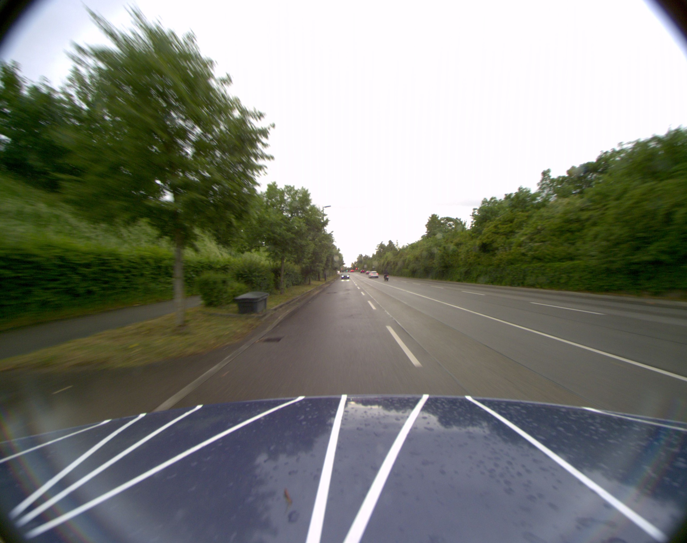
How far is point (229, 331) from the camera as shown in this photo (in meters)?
6.30

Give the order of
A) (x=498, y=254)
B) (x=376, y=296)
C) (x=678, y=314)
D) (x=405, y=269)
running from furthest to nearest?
(x=405, y=269)
(x=498, y=254)
(x=376, y=296)
(x=678, y=314)

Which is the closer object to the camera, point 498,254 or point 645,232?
point 645,232

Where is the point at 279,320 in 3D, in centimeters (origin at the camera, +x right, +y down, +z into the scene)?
(-218, 155, 810)

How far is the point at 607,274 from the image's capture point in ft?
34.9

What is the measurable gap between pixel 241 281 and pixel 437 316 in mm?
8205

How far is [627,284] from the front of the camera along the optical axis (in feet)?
32.2

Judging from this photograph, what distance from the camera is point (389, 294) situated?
1678 cm

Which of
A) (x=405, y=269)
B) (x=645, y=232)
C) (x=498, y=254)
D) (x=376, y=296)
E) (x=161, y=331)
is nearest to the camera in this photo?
(x=161, y=331)

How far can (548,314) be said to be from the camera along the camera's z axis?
8153mm

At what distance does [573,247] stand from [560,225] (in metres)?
1.42

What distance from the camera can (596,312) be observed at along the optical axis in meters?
8.26

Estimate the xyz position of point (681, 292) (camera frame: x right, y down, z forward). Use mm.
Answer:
(11497, 637, 8243)

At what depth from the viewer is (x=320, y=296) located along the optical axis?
17.1m

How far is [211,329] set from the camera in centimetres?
639

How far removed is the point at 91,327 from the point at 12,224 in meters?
7.35

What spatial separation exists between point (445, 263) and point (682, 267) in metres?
19.0

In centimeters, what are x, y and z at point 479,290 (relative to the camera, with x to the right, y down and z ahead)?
(965, 117, 1724)

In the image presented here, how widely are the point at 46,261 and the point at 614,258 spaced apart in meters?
19.3

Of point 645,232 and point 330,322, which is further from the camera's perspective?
point 645,232

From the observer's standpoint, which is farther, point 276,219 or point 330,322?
point 276,219

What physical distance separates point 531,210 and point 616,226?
7.96 m

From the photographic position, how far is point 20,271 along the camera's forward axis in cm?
563
